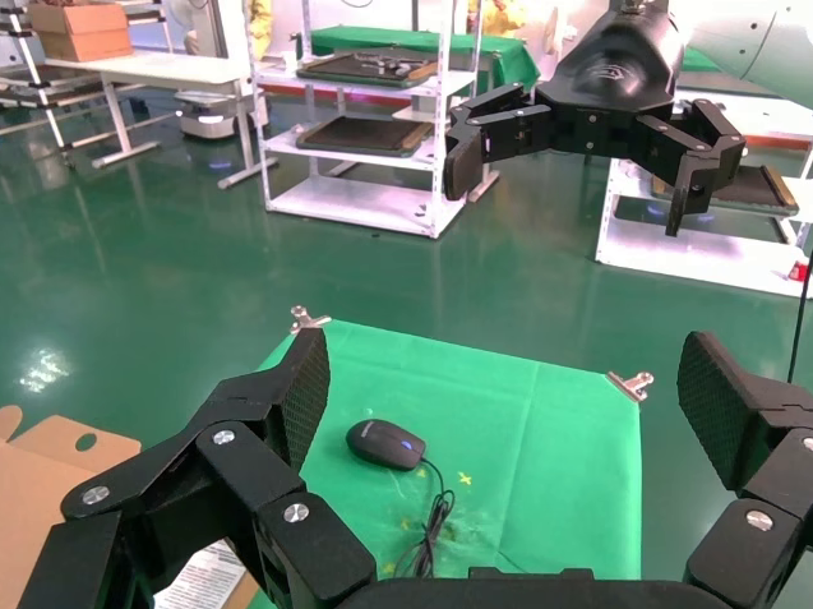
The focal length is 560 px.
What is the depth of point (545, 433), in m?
0.748
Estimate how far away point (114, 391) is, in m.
1.824
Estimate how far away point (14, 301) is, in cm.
220.3
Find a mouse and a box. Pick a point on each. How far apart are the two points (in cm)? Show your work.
Mouse: at (383, 443), depth ~ 67.5 cm
Box: at (4, 479), depth ~ 62.4 cm
Offset in the image plane ~ 42.4 cm
Depth offset = 67.5 - 62.4 = 5.1 cm
Total distance = sqrt(offset in the image plane**2 + depth offset**2) = sqrt(42.4**2 + 5.1**2) = 42.7 cm
